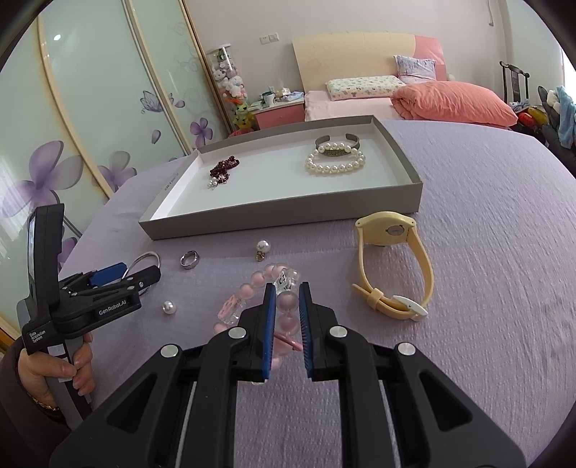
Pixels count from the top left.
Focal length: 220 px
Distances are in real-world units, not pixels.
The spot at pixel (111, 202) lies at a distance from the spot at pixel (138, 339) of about 478 mm.
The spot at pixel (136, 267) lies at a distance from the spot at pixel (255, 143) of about 273 mm.
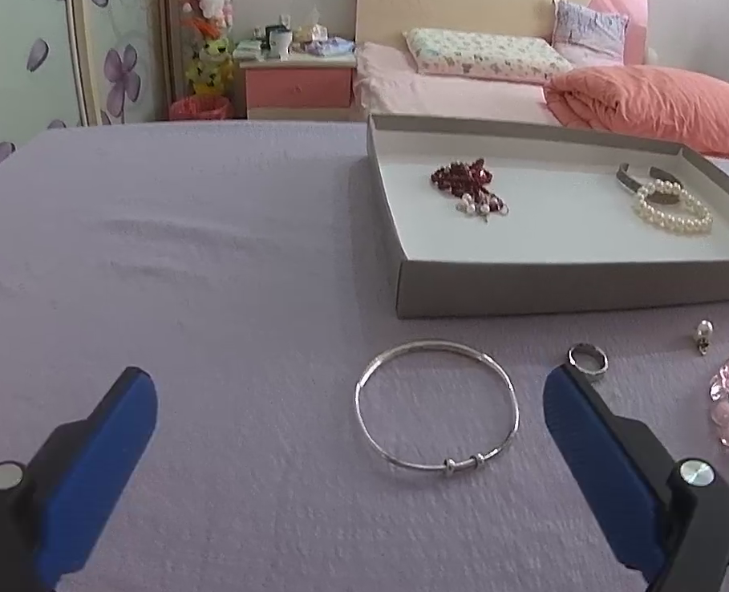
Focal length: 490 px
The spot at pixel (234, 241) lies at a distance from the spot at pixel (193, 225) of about 35 mm.
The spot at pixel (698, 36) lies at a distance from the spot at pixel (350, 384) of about 3024 mm.
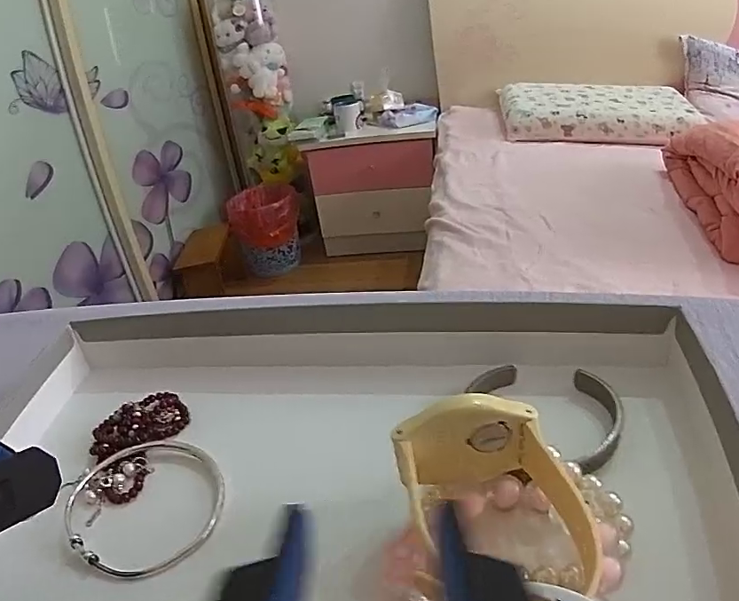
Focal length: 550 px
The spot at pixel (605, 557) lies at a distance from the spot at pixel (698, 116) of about 1724 mm.
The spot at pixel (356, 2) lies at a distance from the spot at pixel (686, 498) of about 2081 mm.
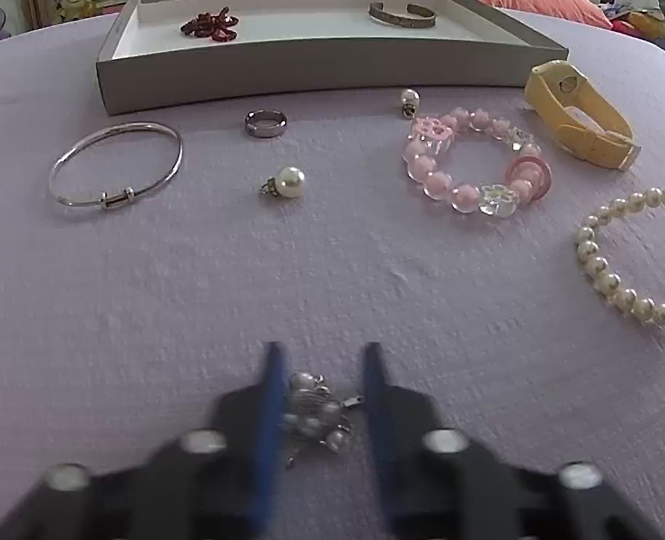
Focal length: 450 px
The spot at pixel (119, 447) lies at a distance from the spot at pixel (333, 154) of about 158 mm.
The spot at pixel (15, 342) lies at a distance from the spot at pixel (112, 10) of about 1977 mm.
